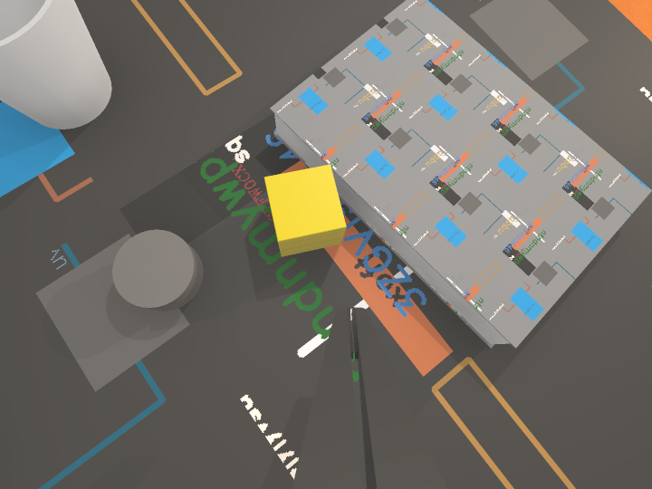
Which is nearest the camera out of the cube at 305,209 and the surface at 637,136? Tell me briefly.
=> The nearer one is the cube at 305,209.
what's the real distance the surface at 88,267 to the cup at 51,63
Tell me briefly.
=> Around 11.7 cm, point to point.
I want to know how far the cup at 51,63 is from the camera. Tell me briefly.
=> 21.6 cm, roughly.
How far away does the cylinder at 158,271 sit from the point where this was shot? Tell me briefly.
=> It's about 23.1 cm away.
If I'm looking through this camera, how far away is the book at 459,168? Tell me briefly.
=> Somewhere near 24.7 cm.
how far away is the surface at 292,329 from the camera in this shot
Tell me briefly.
=> Estimated at 24.9 cm.
depth of the surface at 366,41
Tell me briefly.
=> Looks like 26.7 cm.
